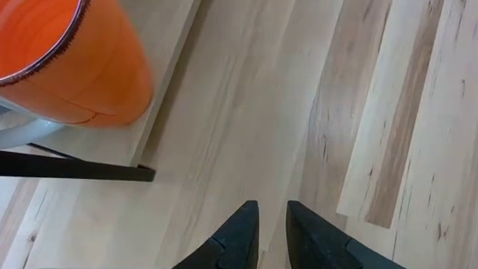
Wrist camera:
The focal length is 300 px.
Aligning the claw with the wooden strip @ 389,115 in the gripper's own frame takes 0.110 m right and 0.008 m up.
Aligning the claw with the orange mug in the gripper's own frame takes 0.094 m left and 0.055 m up.
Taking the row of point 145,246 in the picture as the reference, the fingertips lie above it.
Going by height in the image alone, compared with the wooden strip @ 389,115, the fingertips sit lower.
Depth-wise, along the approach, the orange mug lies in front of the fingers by 0.035 m.
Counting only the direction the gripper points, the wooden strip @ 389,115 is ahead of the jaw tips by 0.154 m.
